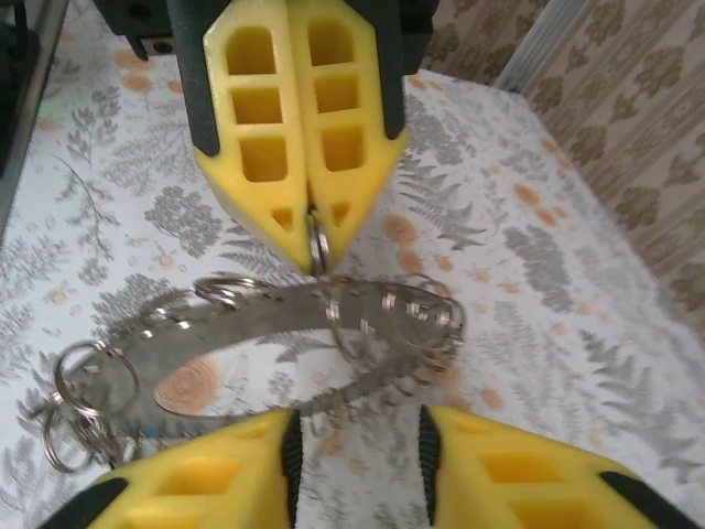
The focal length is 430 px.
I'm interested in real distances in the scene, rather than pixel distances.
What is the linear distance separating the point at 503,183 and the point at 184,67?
538 mm

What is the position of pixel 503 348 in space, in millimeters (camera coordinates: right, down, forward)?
(137, 78, 396)

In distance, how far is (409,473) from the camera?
294mm

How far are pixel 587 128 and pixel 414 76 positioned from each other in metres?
0.307

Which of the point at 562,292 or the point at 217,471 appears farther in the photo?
the point at 562,292

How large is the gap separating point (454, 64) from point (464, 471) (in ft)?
2.810

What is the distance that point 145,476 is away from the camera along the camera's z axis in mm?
65

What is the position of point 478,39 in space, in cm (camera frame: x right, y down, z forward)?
(22.2, -40.6, 77.1)

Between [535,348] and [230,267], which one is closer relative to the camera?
[230,267]

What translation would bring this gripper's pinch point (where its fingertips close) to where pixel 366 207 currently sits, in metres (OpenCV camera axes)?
(0.001, -0.050, 0.014)

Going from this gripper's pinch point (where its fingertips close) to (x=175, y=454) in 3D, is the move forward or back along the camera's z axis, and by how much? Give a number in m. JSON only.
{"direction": "back", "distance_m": 0.022}

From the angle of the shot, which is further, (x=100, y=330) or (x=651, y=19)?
(x=651, y=19)

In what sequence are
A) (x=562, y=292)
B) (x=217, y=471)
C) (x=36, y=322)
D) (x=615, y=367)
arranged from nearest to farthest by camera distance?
(x=217, y=471), (x=36, y=322), (x=615, y=367), (x=562, y=292)

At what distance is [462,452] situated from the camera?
70mm

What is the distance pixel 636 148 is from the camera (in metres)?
0.642

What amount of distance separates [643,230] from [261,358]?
1.967ft

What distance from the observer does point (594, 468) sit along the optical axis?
0.064 meters

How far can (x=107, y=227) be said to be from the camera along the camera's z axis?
1.053 ft

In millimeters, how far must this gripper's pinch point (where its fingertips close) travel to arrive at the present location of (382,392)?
239

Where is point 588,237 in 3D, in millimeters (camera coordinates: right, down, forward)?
(312, -36, 571)

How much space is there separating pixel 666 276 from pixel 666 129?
208 mm

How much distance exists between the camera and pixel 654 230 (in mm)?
613

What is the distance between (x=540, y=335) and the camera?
0.424m

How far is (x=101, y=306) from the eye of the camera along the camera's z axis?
285 millimetres

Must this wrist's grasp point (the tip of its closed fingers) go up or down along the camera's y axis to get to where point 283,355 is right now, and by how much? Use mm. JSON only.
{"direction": "down", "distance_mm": 30}

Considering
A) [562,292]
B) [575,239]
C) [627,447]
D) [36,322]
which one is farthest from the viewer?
[575,239]
